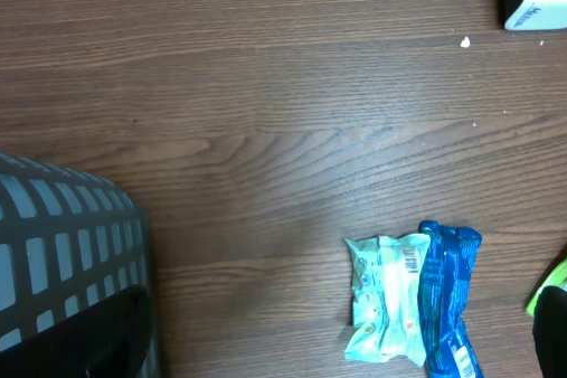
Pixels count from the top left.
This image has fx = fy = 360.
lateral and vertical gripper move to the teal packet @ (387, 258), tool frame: Right: 4.8 cm, down: 15.4 cm.
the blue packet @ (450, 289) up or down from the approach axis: Down.
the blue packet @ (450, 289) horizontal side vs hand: Right.
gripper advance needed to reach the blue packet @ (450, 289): 19.9 cm.
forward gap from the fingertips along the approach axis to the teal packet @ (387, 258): 21.2 cm.
